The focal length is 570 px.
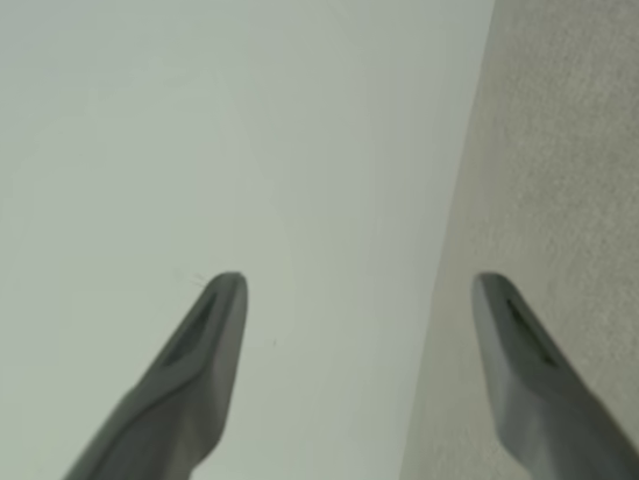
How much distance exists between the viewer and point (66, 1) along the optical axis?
543 millimetres

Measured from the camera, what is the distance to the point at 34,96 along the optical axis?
0.593 meters

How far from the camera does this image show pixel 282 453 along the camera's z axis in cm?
91.9

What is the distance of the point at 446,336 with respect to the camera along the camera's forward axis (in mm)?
418

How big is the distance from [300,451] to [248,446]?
8.5 cm

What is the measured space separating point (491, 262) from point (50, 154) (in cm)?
50.7

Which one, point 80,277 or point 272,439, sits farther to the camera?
point 272,439

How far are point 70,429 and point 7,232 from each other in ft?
1.169

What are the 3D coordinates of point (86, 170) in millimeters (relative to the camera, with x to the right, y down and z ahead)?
(-255, -76, 638)

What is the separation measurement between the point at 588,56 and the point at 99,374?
771 mm

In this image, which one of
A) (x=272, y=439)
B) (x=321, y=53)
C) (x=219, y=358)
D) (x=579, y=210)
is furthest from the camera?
(x=272, y=439)

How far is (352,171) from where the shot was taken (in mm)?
639

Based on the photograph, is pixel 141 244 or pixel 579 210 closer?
pixel 579 210

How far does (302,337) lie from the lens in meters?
0.775

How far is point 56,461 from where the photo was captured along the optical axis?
91.7cm

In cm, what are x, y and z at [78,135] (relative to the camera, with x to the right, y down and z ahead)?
(-25.5, -11.1, 61.7)

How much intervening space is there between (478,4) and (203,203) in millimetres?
362

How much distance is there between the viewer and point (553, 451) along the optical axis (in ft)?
0.233

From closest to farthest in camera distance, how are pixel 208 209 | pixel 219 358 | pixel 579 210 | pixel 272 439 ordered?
pixel 219 358
pixel 579 210
pixel 208 209
pixel 272 439

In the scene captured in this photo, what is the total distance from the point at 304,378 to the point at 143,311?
243 millimetres

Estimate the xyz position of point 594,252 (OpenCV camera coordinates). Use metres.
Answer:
(0.104, 0.004, 0.209)

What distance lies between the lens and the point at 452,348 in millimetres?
400
